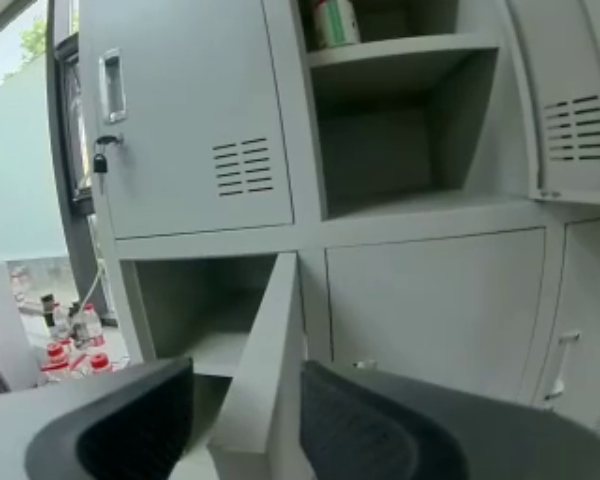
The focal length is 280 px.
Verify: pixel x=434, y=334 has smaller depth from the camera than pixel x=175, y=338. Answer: Yes
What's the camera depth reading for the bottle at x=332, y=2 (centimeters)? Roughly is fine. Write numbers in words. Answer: Thirty-four centimetres
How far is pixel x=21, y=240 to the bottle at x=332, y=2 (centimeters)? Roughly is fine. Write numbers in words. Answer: Two hundred thirteen centimetres
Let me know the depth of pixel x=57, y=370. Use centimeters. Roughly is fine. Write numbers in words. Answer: Seventy-four centimetres
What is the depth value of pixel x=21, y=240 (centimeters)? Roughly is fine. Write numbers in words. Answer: One hundred thirty-one centimetres
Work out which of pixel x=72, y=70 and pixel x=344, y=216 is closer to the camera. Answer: Pixel x=344, y=216
